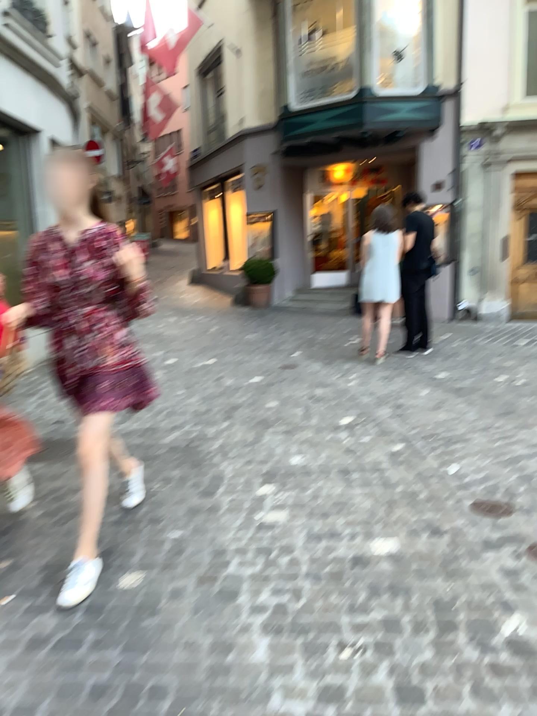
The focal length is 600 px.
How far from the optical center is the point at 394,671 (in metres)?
1.84

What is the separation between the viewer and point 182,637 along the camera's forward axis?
6.63 feet

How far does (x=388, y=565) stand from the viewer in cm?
243

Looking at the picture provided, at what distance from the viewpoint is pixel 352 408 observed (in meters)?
4.66

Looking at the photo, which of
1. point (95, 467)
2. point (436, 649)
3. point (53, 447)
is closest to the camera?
point (436, 649)

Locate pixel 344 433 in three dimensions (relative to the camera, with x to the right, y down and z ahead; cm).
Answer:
(52, 57, 408)

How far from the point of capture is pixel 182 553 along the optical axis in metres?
2.56

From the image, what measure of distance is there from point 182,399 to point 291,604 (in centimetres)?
285

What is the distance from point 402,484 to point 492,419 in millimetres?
1366

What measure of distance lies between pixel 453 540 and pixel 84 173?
86.4 inches

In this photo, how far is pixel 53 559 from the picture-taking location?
99.1 inches

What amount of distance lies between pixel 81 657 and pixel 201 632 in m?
0.39

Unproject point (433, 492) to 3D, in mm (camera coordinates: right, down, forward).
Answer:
(857, 733, 3092)

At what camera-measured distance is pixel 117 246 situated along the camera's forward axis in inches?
98.4

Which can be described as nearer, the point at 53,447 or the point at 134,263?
the point at 134,263

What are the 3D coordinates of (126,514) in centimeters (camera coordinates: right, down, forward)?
(-69, 81, 294)

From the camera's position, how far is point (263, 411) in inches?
181

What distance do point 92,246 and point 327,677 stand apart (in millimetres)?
1835

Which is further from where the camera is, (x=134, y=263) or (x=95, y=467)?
(x=95, y=467)

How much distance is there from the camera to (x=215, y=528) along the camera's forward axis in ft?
9.12

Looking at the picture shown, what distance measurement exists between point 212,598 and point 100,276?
1.36 meters

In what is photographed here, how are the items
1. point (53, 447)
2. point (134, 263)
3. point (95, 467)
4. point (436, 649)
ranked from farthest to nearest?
point (53, 447) → point (95, 467) → point (134, 263) → point (436, 649)
